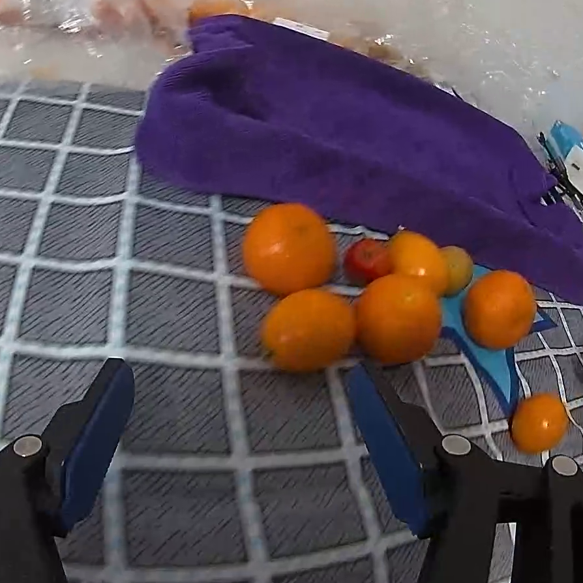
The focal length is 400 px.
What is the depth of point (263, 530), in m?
0.11
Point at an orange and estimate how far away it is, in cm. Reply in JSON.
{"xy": [287, 243], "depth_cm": 16.0}
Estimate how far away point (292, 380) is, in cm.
14.9
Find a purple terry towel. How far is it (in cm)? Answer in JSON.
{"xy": [302, 146], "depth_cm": 19.1}
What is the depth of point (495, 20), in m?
0.41
